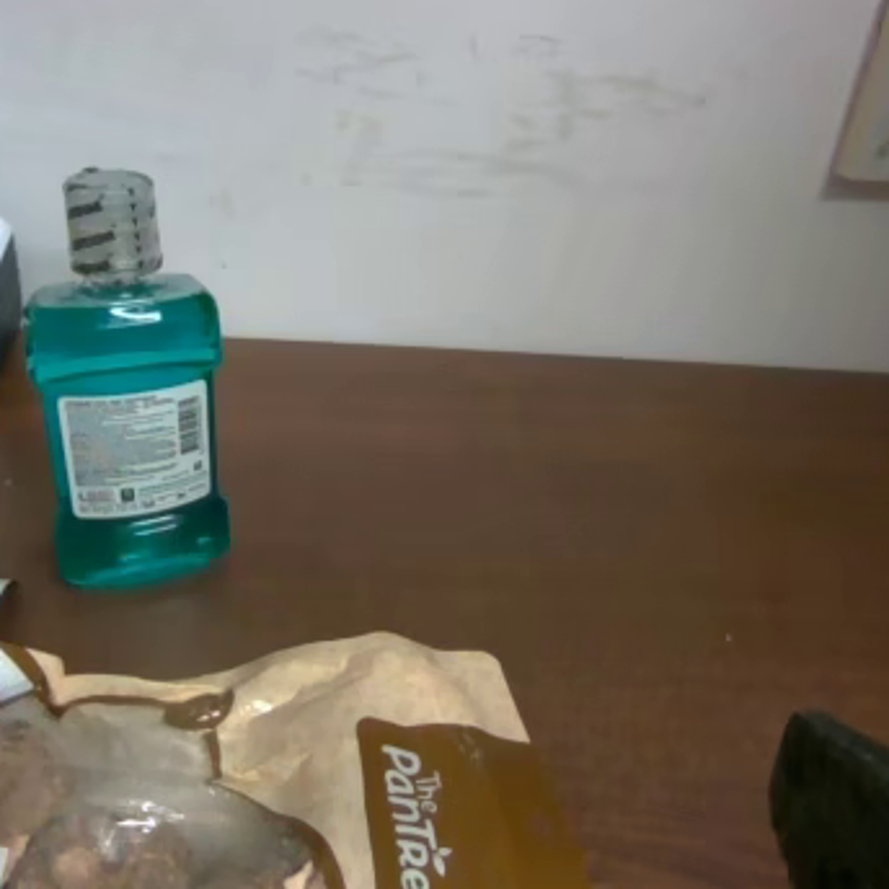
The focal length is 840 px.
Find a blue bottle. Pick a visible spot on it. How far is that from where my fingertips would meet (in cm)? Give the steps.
Where the fingertips would meet: pixel (365, 750), depth: about 9.5 cm
Blue bottle: pixel (125, 350), depth: about 31.9 cm
Ahead = object depth - fingertip depth = 31.9 - 9.5 = 22.4 cm
Right of the fingertips: about -9.2 cm
Down from the fingertips: about -7.0 cm
Straight-line distance = sqrt(ahead^2 + right^2 + down^2) = sqrt(22.4^2 + (-9.2)^2 + (-7.0)^2) = 25.2 cm
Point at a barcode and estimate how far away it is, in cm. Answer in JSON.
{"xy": [187, 404], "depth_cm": 34.3}
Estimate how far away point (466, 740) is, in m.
0.27
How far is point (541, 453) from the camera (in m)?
0.51
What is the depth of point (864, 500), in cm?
48.0
